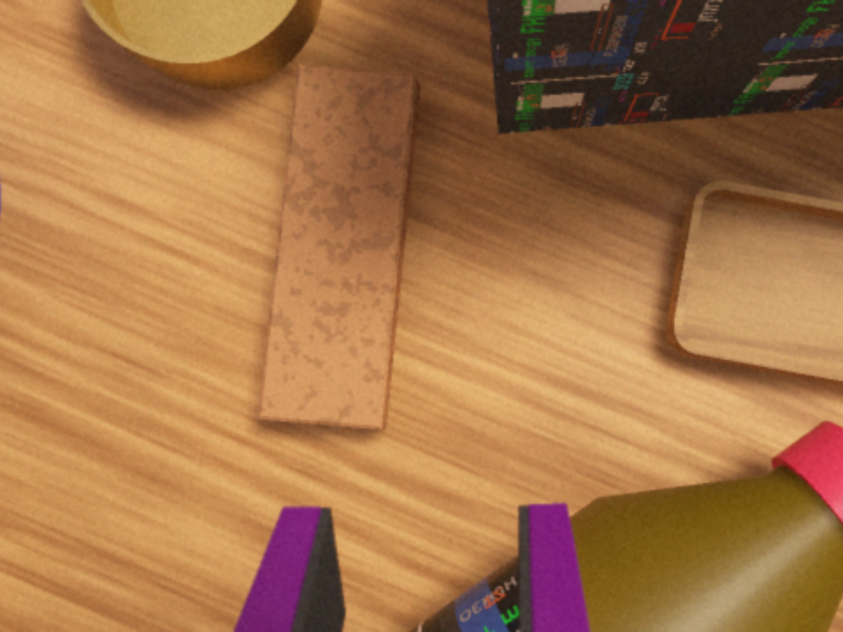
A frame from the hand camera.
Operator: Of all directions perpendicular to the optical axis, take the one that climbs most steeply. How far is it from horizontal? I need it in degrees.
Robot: 7°
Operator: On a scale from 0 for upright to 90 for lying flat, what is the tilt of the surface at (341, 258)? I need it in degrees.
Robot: 90°
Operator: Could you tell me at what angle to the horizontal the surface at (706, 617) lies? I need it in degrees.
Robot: 30°
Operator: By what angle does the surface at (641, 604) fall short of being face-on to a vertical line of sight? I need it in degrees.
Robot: 27°
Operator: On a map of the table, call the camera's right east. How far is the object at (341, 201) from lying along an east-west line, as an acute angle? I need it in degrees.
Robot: 84°
